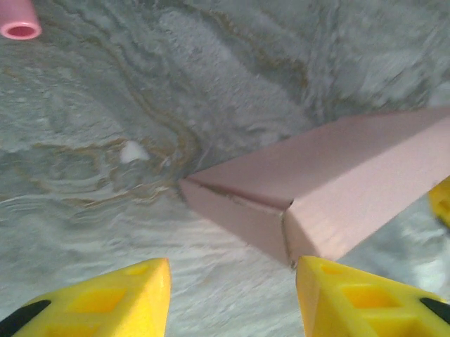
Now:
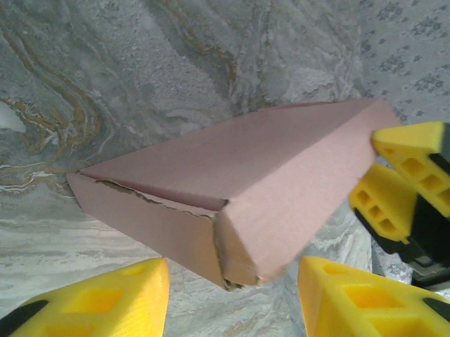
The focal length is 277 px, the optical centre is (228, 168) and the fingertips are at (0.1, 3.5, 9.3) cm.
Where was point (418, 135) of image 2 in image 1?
out of view
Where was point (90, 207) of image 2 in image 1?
[198, 208]
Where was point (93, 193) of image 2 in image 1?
[199, 196]
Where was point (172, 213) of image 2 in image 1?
[253, 212]
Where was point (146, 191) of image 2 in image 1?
[235, 194]
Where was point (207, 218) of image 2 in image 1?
[277, 215]
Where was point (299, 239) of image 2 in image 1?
[359, 232]
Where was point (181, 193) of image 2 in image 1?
[260, 196]
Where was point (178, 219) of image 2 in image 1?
[257, 216]
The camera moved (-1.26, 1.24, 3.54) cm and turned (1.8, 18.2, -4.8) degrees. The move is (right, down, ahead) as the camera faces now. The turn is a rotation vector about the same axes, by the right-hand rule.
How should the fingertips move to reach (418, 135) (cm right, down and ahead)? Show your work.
In image 1: out of view, so can't triangulate
Depth by eye ≈ 16.3 cm
Right of the camera ≈ 11.4 cm
Down from the camera ≈ -2.0 cm
Offset = (right, down, depth) - fingertips = (11.4, -2.0, 16.3) - (0.1, 3.5, 9.3) = (11.3, -5.5, 7.0) cm
If I closed now, would that point be between the fingertips? no
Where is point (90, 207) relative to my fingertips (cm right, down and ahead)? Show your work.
In image 1: (198, 208)
Lens distortion: small, but there's too little parallax to triangulate reliably
Depth by eye ≈ 17.1 cm
Right of the camera = (x - centre x) · depth / focal length = (90 - 228) · 17.1 / 277 = -8.5 cm
Down from the camera = (y - centre y) · depth / focal length = (207 - 168) · 17.1 / 277 = 2.4 cm
Offset = (right, down, depth) - fingertips = (-8.5, 2.4, 17.1) - (0.1, 3.5, 9.3) = (-8.6, -1.1, 7.8) cm
If I closed now, would that point be between the fingertips? no
